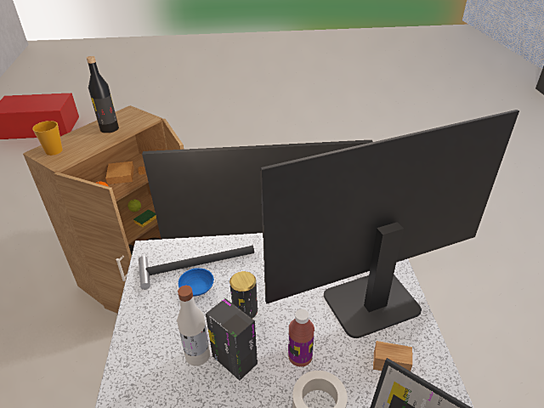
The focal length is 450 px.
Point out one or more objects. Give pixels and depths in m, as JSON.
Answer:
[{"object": "bottle", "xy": [301, 339], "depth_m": 0.991}, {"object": "block", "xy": [393, 354], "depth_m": 1.027}, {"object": "bowl", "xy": [197, 280], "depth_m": 1.270}]

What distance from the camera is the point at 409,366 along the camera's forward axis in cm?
101.2

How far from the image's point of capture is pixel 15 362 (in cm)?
186.8

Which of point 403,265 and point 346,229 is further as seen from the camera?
point 403,265

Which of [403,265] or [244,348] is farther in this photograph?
[403,265]

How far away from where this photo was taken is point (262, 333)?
1.13 meters

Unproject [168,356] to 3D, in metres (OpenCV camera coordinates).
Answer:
(-0.248, 0.368, 1.085)

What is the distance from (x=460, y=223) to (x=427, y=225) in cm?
10.9

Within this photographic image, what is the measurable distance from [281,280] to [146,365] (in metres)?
0.39

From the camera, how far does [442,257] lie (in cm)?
230.4

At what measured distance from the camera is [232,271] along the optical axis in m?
1.30

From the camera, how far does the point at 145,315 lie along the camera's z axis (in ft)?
3.88

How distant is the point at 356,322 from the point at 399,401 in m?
0.29

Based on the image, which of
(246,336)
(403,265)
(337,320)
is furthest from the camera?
(403,265)

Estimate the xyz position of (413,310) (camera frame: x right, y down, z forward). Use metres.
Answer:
(0.369, 0.278, 1.168)

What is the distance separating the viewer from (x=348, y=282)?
124.8 cm

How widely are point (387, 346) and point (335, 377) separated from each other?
152 millimetres

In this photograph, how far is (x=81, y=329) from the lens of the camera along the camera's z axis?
1993 millimetres
